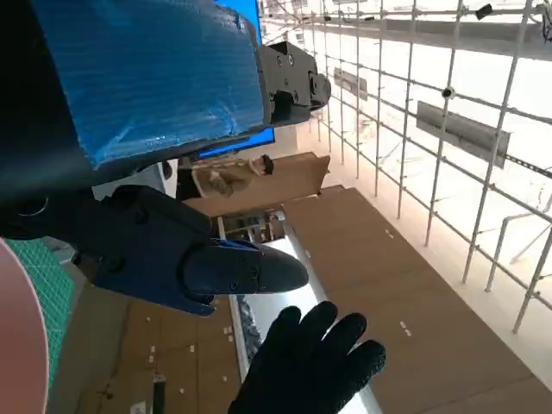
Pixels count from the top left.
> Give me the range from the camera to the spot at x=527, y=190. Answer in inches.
97.2 in.
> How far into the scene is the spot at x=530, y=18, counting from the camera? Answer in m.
2.004 m.
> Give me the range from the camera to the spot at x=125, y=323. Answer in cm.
237.4 cm.
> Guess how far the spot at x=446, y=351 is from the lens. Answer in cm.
198.5 cm.
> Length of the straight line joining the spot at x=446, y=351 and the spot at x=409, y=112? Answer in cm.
238.9 cm.
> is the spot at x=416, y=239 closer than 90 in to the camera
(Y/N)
N.
